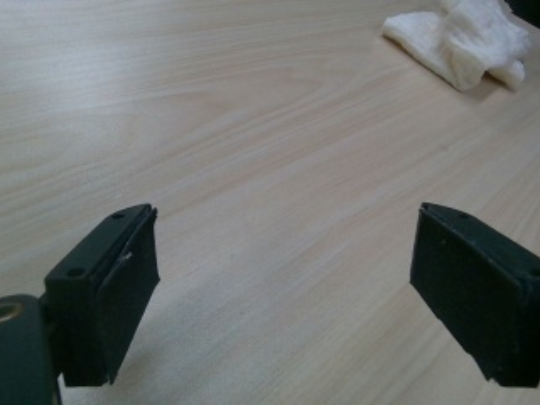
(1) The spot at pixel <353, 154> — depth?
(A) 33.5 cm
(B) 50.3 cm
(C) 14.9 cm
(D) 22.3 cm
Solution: D
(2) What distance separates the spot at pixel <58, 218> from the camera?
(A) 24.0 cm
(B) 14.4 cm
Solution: B
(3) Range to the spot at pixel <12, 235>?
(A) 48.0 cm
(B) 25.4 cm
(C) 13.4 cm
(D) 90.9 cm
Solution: C
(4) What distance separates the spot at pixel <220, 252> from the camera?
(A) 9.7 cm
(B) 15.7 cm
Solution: B
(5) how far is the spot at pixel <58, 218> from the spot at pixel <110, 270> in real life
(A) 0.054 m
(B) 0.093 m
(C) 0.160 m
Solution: B
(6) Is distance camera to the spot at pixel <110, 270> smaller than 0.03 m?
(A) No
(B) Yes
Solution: A
